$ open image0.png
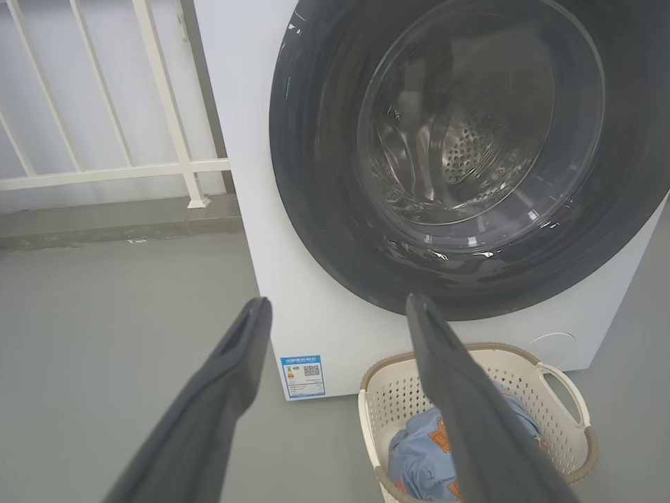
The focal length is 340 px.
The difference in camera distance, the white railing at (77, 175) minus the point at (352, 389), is 0.55 meters.
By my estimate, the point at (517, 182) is 0.48 meters from the camera.
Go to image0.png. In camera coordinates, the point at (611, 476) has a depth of 0.49 meters.
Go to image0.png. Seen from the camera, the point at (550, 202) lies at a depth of 0.46 meters.
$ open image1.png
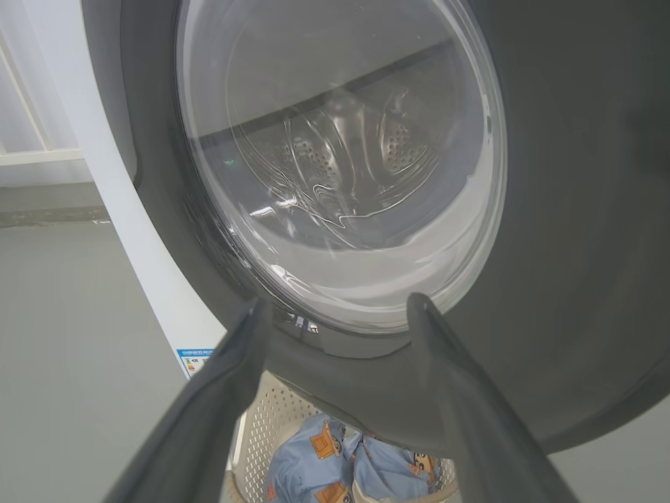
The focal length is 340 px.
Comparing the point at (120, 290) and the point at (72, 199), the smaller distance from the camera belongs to the point at (120, 290).
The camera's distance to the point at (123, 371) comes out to 0.69 meters.
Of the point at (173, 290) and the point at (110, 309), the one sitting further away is the point at (110, 309).
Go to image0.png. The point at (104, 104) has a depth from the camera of 1.06 meters.
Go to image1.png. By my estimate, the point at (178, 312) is 0.52 meters from the camera.
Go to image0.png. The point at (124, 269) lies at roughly 1.09 meters from the camera.
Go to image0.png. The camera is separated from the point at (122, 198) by 1.32 meters.
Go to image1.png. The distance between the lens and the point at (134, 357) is 0.72 meters.
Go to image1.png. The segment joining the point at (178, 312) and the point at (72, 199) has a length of 1.03 meters.
